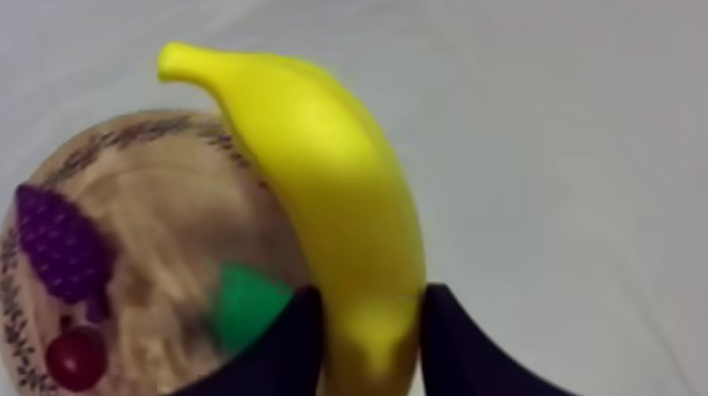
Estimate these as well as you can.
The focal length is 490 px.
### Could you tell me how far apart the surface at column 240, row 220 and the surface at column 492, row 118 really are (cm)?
From the surface at column 240, row 220 to the surface at column 492, row 118 it is 27.3 centimetres.

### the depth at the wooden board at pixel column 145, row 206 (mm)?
From the lens, the wooden board at pixel column 145, row 206 is about 385 millimetres away.

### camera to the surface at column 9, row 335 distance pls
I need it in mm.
Looking through the camera, the surface at column 9, row 335 is about 321 millimetres away.

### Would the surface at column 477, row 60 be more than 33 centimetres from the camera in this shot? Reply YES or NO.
YES

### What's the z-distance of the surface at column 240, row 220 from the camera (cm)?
The surface at column 240, row 220 lies at roughly 39.6 centimetres from the camera.

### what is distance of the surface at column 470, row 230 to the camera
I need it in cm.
The surface at column 470, row 230 has a depth from the camera of 44.1 centimetres.

